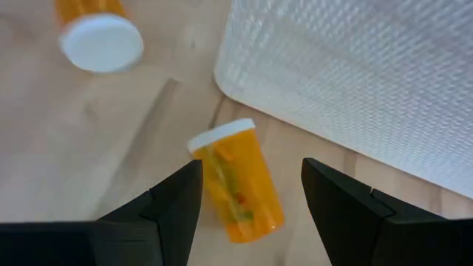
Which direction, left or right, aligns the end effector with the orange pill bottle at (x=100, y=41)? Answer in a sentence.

For alignment with the orange pill bottle at (x=100, y=41), the direction of travel is left.

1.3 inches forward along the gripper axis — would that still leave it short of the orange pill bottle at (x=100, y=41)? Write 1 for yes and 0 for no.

1

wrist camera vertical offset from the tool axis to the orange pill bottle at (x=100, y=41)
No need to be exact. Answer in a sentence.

To bring the jaws onto the orange pill bottle at (x=100, y=41) vertically in the wrist view, the gripper should travel 2 inches up.

